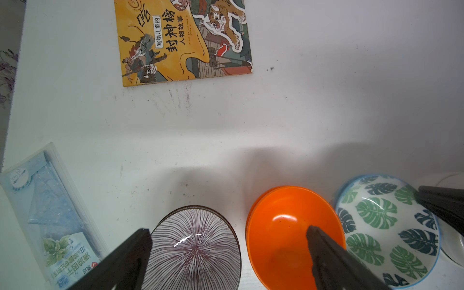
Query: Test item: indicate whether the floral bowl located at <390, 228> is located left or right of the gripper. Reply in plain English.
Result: With respect to the fingers, the floral bowl located at <390, 228> is located on the right.
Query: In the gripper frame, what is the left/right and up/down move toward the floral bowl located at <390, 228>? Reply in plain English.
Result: To line the gripper up with the floral bowl located at <390, 228> in its own frame, it should move 0.226 meters to the right and 0.114 meters down.
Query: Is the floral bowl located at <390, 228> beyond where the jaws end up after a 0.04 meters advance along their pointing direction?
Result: yes
